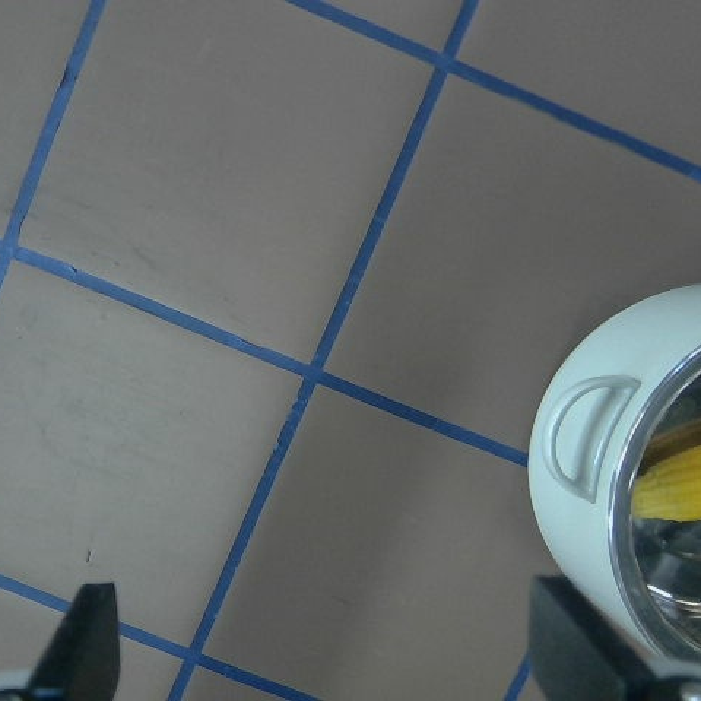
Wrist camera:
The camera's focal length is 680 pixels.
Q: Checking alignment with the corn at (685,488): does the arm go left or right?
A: Right, as far as I can tell.
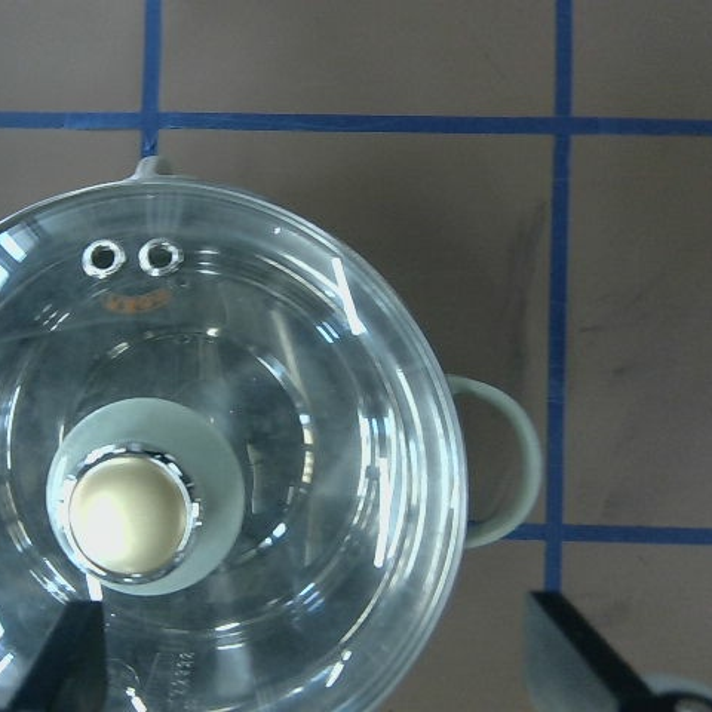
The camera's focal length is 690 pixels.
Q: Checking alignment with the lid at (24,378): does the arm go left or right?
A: Left, as far as I can tell.
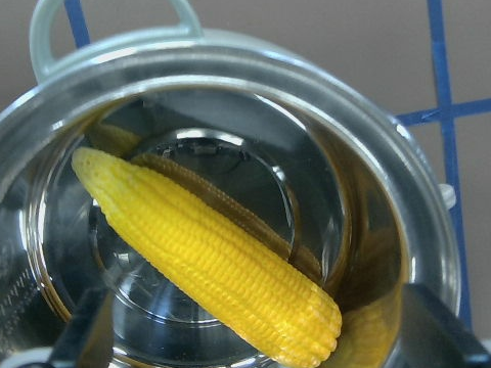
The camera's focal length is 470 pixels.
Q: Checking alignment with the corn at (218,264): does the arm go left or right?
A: Left, as far as I can tell.
